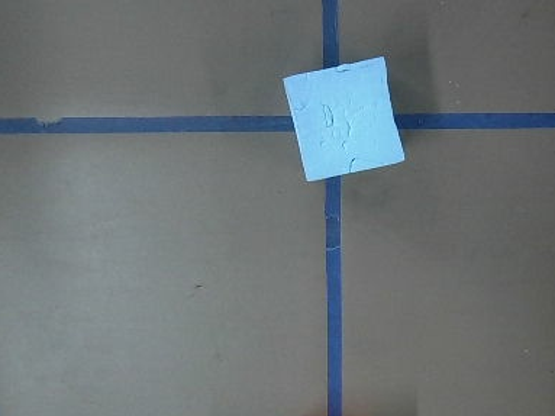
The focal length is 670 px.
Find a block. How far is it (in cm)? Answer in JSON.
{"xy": [339, 106], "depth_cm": 38.1}
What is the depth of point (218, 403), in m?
0.484
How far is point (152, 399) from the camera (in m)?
0.481
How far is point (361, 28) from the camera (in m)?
0.427
